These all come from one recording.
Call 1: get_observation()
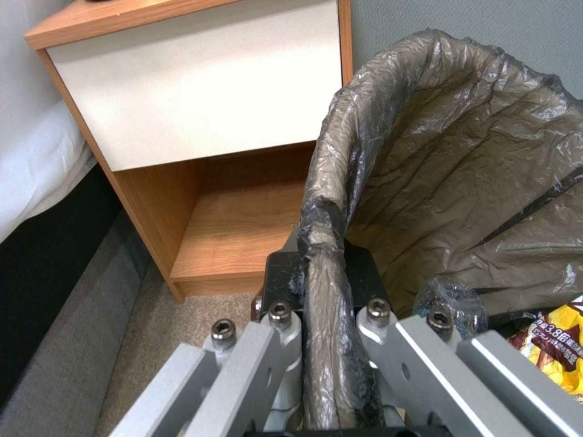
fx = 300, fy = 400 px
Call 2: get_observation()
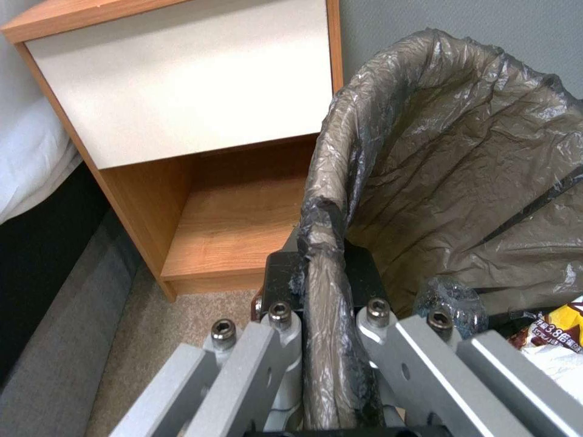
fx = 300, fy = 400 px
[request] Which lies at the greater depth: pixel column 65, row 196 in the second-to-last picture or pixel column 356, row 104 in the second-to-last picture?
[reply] Pixel column 65, row 196 in the second-to-last picture.
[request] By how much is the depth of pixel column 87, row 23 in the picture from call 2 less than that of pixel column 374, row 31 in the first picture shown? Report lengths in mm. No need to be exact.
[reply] 223 mm.
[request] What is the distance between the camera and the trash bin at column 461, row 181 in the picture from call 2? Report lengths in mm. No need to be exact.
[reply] About 196 mm.
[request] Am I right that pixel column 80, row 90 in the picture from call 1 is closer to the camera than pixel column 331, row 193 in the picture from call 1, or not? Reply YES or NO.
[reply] NO.
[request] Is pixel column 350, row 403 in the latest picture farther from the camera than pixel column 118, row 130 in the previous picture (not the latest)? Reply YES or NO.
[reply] NO.
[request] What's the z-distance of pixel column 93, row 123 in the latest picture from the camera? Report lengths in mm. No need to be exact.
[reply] About 386 mm.
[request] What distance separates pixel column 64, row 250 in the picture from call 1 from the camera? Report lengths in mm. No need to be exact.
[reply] About 414 mm.
